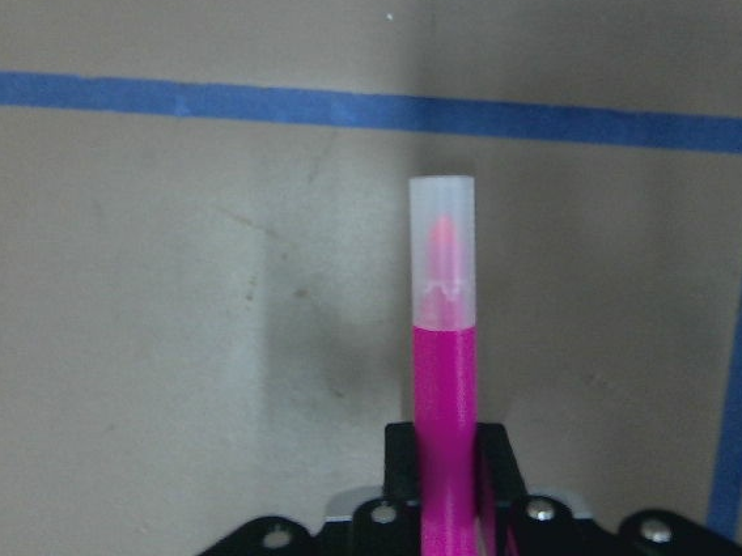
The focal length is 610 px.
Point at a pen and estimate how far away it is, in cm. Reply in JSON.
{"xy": [441, 199], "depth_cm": 14.7}
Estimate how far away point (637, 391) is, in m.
0.18
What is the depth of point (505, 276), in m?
0.18
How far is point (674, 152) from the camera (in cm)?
17.4
